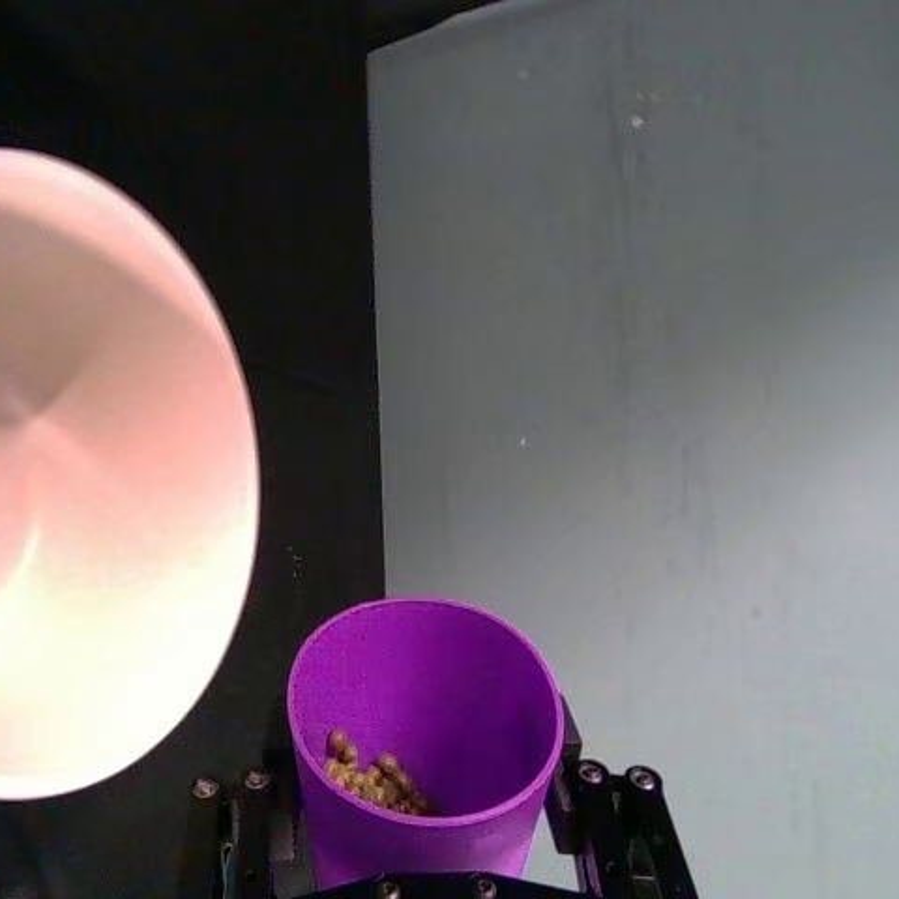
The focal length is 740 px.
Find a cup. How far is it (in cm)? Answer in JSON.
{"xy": [15, 467], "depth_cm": 22.0}
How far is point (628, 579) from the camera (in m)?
0.720
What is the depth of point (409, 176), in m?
0.855
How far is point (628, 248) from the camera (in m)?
0.748
